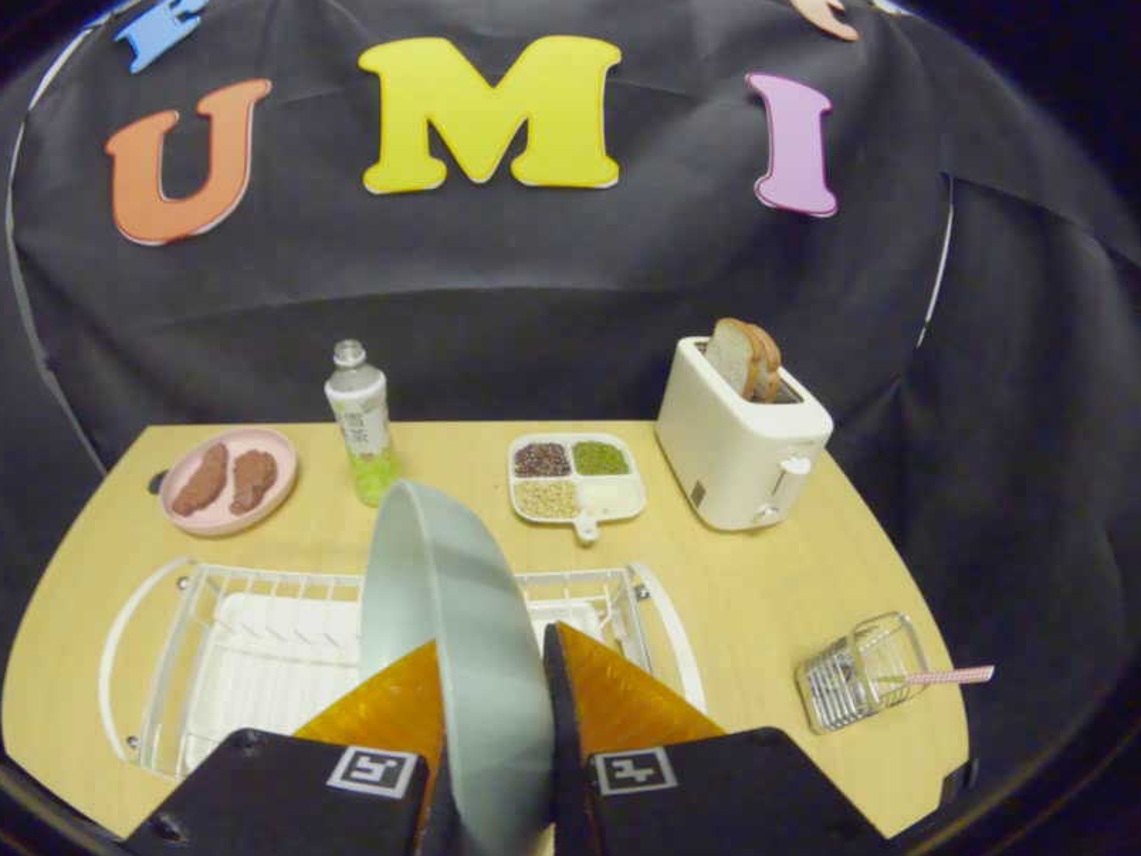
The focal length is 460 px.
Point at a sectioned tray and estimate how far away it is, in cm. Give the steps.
Location: (578, 477)
Opposite edges: (510, 488), (643, 488)
Size in the image = 643 - 510 = 133 px
Actual size ≈ 16.7 cm
Depth = focal length · actual size / size in the image = 460 · 16.7 / 133 = 57.8 cm
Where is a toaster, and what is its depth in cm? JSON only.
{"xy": [740, 440], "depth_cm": 43.4}
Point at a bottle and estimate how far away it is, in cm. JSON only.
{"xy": [359, 419], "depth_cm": 46.9}
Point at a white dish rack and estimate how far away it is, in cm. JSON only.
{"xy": [234, 646], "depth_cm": 34.2}
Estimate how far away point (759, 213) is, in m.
0.546
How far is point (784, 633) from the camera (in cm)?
38.1
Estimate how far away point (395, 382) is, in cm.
72.3
